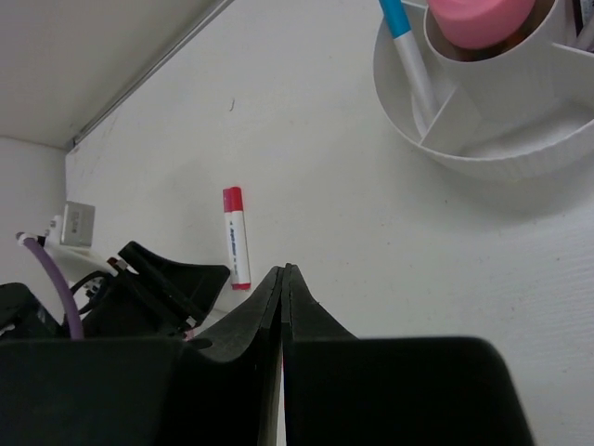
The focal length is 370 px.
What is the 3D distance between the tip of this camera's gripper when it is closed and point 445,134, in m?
0.15

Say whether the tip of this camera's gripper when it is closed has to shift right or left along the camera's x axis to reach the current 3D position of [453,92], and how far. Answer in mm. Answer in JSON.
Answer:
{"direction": "right", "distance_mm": 94}

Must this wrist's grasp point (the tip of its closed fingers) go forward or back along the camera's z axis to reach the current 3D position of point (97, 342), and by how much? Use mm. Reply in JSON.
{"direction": "back", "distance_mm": 115}

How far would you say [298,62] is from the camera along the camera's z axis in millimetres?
407

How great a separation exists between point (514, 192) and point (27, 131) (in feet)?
2.85

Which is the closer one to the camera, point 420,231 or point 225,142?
point 420,231

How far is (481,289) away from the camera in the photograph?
0.911 ft

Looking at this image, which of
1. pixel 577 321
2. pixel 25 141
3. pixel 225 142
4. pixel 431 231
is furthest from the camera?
pixel 25 141

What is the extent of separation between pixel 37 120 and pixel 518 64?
2.717 feet

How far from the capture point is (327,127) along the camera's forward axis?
14.79 inches

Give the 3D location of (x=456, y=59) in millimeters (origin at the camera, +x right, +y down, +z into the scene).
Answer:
(84, -89, 193)

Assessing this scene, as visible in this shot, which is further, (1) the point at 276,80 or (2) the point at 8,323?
(1) the point at 276,80

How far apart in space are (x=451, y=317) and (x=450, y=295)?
1.7cm

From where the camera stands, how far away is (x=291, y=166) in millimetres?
400

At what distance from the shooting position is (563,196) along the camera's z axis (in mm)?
252

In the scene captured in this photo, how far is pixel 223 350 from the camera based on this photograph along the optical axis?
67 mm

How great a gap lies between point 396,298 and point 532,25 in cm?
21.6

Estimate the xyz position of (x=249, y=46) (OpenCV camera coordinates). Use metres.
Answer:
(-0.062, -0.225, 0.459)

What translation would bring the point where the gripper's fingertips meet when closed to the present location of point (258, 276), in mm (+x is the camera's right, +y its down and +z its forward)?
(-40, 38, 267)

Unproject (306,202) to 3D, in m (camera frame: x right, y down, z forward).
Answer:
(0.008, -0.025, 0.383)

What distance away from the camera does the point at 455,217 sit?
0.964ft

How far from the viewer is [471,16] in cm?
15.8

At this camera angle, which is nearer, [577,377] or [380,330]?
[577,377]

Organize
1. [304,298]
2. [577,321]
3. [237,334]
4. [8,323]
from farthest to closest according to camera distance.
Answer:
[577,321]
[8,323]
[304,298]
[237,334]

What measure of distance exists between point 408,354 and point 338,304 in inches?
12.84

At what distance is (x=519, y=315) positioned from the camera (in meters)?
0.26

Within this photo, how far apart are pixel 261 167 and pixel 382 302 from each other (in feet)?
0.68
